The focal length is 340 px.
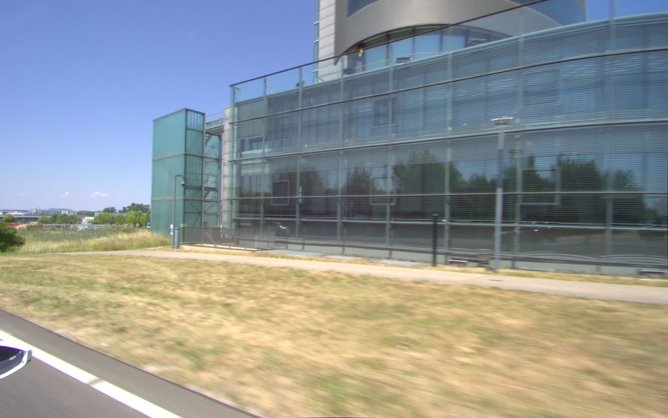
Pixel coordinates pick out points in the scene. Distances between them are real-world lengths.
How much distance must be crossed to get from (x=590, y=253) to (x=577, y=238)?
624 mm

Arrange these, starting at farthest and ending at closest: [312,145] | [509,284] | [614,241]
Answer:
[312,145] > [614,241] > [509,284]

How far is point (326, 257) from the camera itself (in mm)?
14410

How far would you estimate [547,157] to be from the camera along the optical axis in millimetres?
12568

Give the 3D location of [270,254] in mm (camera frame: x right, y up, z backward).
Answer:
(-2907, -1709, -15537)

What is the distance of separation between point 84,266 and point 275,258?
252 inches

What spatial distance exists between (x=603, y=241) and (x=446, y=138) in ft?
20.9

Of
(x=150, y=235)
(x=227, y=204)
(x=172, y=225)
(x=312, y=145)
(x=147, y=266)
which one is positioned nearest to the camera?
(x=147, y=266)

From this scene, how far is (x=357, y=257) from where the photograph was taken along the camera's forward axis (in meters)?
14.5

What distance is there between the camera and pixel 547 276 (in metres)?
9.93

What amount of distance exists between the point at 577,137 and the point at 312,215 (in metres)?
11.4

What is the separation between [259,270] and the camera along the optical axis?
385 inches

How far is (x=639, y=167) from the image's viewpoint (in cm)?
1111

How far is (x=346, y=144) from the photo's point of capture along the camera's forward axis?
16.6 metres

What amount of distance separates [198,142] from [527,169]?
24.1 m

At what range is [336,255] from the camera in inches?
600

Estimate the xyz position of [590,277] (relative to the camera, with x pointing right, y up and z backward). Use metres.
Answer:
(7.61, -1.77, -10.15)

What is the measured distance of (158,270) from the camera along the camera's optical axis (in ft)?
33.0

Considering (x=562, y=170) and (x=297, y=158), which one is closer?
(x=562, y=170)

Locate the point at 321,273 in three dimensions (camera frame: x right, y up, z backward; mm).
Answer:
(-350, -1530, -9406)

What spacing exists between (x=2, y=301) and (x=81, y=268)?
4.73 metres

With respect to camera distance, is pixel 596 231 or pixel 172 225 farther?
pixel 172 225

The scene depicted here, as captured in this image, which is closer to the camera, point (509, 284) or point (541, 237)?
point (509, 284)
